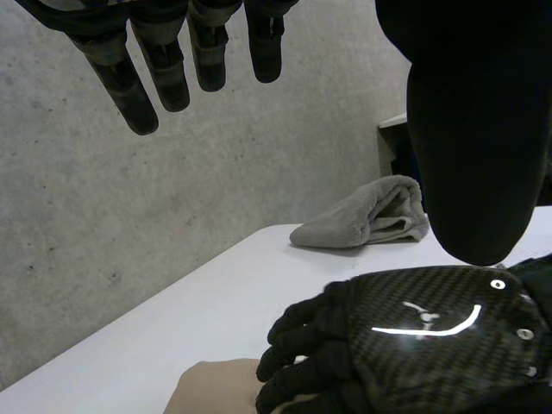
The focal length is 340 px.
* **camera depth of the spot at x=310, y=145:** 47 in
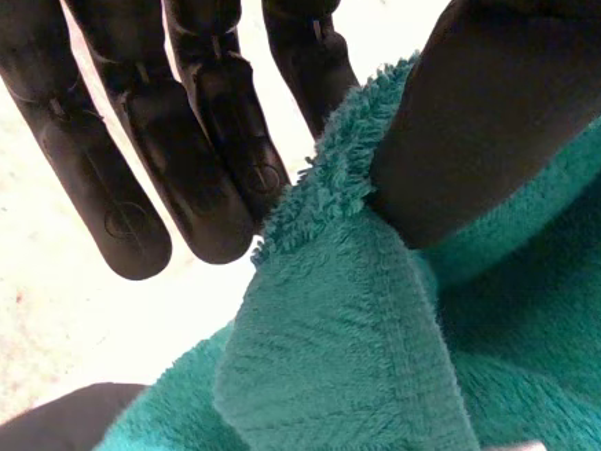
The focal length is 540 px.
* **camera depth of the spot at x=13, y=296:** 22 in
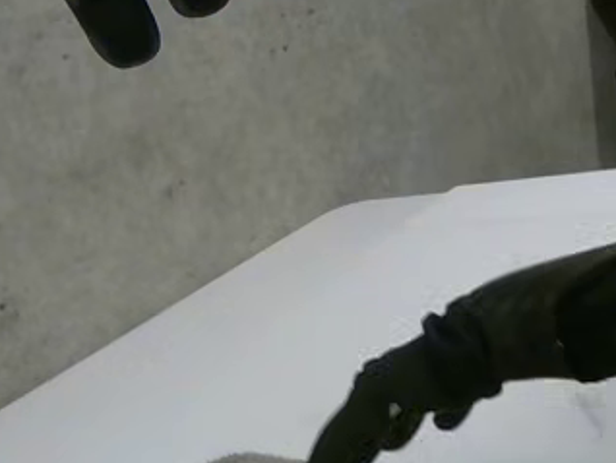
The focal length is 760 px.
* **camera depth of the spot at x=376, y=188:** 42 in
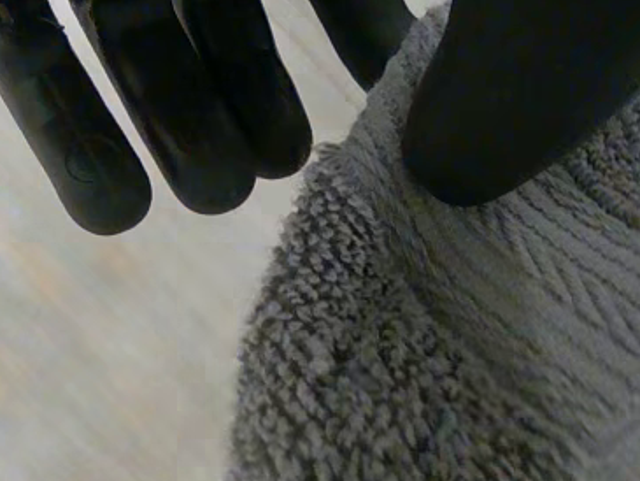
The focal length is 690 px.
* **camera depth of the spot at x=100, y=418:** 22 in
